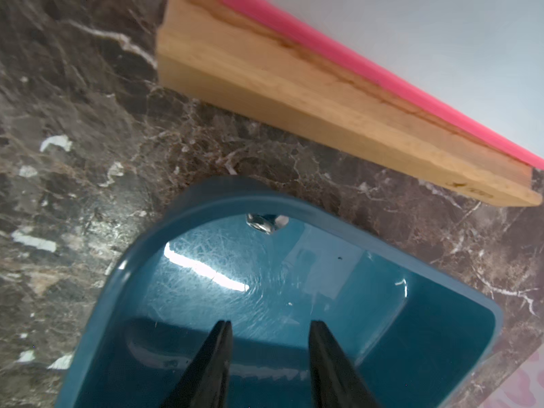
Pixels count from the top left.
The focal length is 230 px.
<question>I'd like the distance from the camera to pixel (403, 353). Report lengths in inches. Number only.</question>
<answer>8.1</answer>
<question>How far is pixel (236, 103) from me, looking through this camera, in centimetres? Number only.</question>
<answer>7.2</answer>
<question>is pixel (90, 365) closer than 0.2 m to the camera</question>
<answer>Yes</answer>
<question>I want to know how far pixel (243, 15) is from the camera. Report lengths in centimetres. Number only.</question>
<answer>6.4</answer>
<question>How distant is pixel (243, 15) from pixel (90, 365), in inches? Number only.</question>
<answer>4.4</answer>
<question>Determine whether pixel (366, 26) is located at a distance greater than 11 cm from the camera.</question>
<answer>No</answer>
